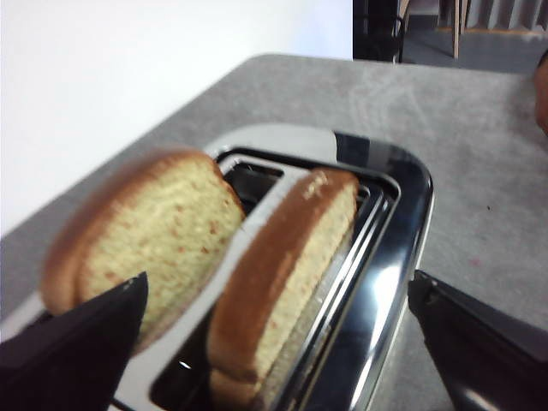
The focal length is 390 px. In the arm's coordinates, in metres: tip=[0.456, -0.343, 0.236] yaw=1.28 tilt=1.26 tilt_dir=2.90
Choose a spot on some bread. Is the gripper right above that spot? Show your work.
Bread: pixel (282, 274)
Spot straight below the gripper: (280, 286)
Offset right in the image ~ 0.001 m
Offset up in the image ~ 0.003 m
Image right, in the arm's axes = (cos(yaw), sin(yaw)) = (cos(1.28), sin(1.28)) = (0.287, 0.958)
Image up, in the arm's axes = (-sin(yaw), cos(yaw)) = (-0.958, 0.287)
Move = offset right * image right + offset up * image up = 0.001 * (0.287, 0.958) + 0.003 * (-0.958, 0.287) = (-0.003, 0.002) m
Target = tip + move = (0.456, -0.343) + (-0.003, 0.002) = (0.453, -0.341) m
Distance to move = sqrt((-0.003)**2 + 0.002**2) = 0.004 m
Lined up (within 0.02 m)? 0.004 < 0.02, so yes
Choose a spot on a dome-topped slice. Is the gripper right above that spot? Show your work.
Dome-topped slice: pixel (146, 235)
Spot straight below the gripper: (280, 286)
Offset right in the image ~ -0.065 m
Offset up in the image ~ 0.047 m
Image right, in the arm's axes = (cos(yaw), sin(yaw)) = (cos(1.28), sin(1.28)) = (0.287, 0.958)
Image up, in the arm's axes = (-sin(yaw), cos(yaw)) = (-0.958, 0.287)
Move = offset right * image right + offset up * image up = -0.065 * (0.287, 0.958) + 0.047 * (-0.958, 0.287) = (-0.064, -0.049) m
Target = tip + move = (0.456, -0.343) + (-0.064, -0.049) = (0.392, -0.392) m
Distance to move = sqrt((-0.064)**2 + (-0.049)**2) = 0.081 m
Lined up (within 0.02 m)? 0.081 >= 0.02, so no
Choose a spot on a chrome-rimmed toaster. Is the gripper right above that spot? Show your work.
Chrome-rimmed toaster: pixel (381, 274)
Spot straight below the gripper: (280, 286)
Offset right in the image ~ 0.041 m
Offset up in the image ~ 0.032 m
Image right, in the arm's axes = (cos(yaw), sin(yaw)) = (cos(1.28), sin(1.28)) = (0.287, 0.958)
Image up, in the arm's axes = (-sin(yaw), cos(yaw)) = (-0.958, 0.287)
Move = offset right * image right + offset up * image up = 0.041 * (0.287, 0.958) + 0.032 * (-0.958, 0.287) = (-0.019, 0.048) m
Target = tip + move = (0.456, -0.343) + (-0.019, 0.048) = (0.437, -0.295) m
Distance to move = sqrt((-0.019)**2 + 0.048**2) = 0.052 m
Lined up (within 0.02 m)? 0.052 >= 0.02, so no
